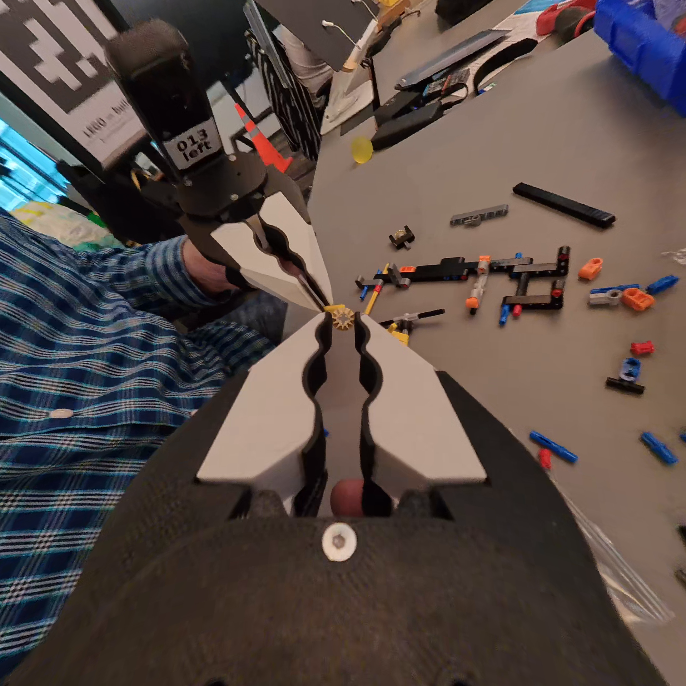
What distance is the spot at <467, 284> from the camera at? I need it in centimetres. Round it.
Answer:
26 cm.
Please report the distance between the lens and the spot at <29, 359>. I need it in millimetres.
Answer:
The depth is 212 mm.
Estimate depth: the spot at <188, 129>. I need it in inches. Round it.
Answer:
It's roughly 8 in from the lens.
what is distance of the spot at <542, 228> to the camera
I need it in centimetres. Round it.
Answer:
Its depth is about 26 cm.
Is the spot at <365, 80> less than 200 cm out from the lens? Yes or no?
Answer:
yes
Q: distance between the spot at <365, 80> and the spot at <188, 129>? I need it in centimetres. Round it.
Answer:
My estimate is 104 cm.
